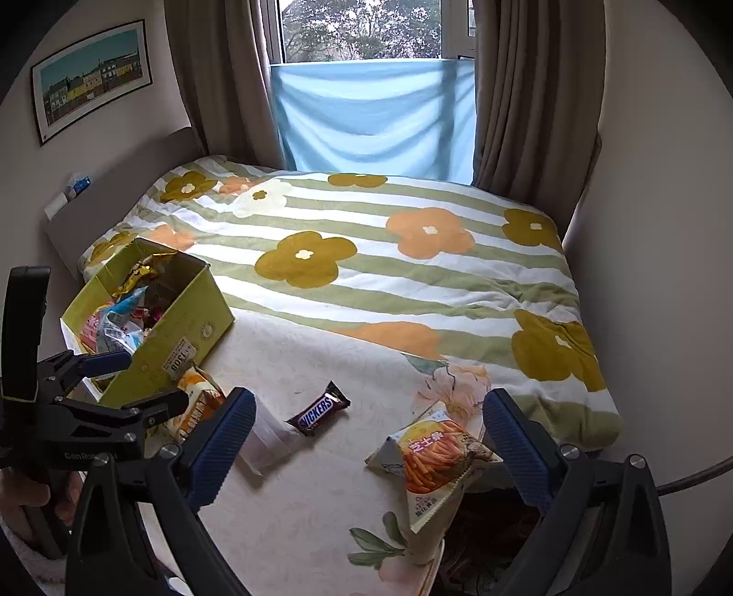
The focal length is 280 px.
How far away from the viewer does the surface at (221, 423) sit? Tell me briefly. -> It's 3.4 inches away.
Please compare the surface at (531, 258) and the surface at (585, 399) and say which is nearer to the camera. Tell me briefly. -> Should be the surface at (585, 399).
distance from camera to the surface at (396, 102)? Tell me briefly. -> 42.4 inches or so.
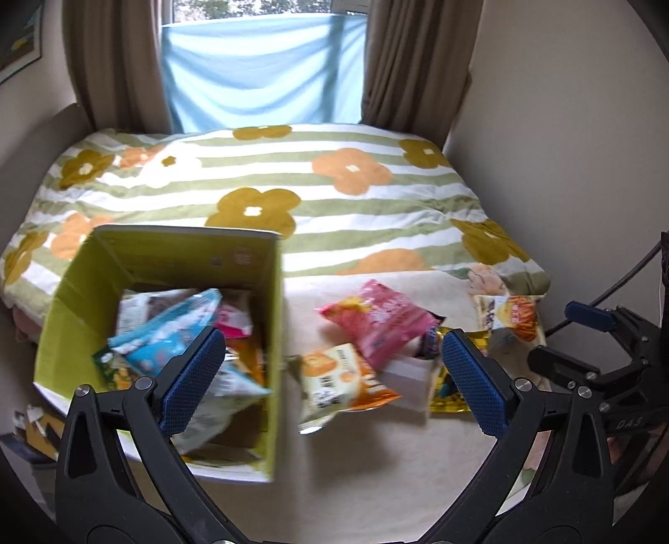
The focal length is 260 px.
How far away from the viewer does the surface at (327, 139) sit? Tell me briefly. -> It's 39.9 inches away.
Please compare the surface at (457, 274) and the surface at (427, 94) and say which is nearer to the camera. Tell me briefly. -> Should be the surface at (457, 274).
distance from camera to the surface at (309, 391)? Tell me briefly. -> 9.2 inches or so.
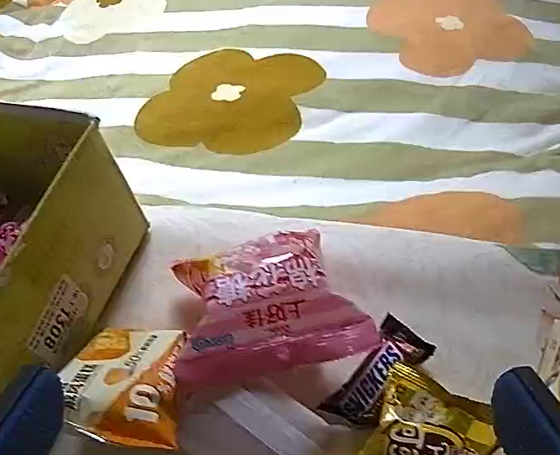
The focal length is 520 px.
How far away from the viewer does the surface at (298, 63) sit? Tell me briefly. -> It's 32.3 inches away.
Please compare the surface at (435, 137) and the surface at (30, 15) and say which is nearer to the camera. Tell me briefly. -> Should be the surface at (435, 137).
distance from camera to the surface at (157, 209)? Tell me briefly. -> 17.3 inches or so.
